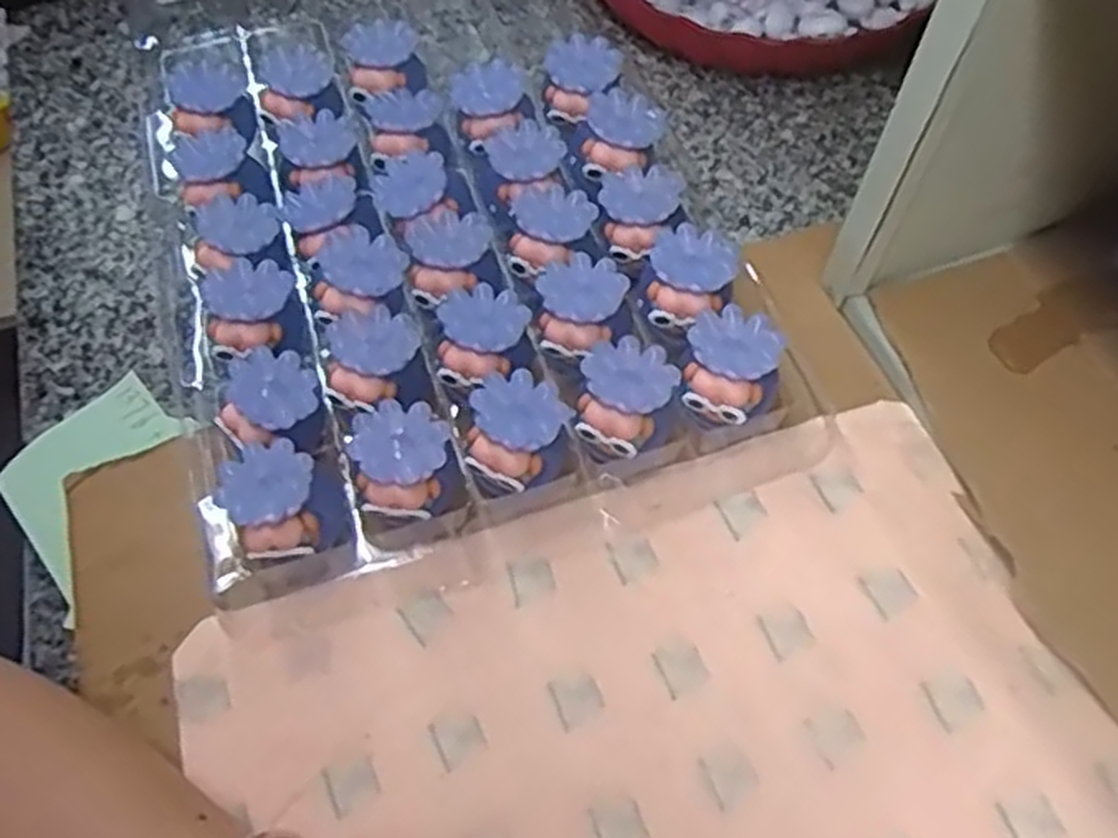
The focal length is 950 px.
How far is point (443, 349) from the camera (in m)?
0.426
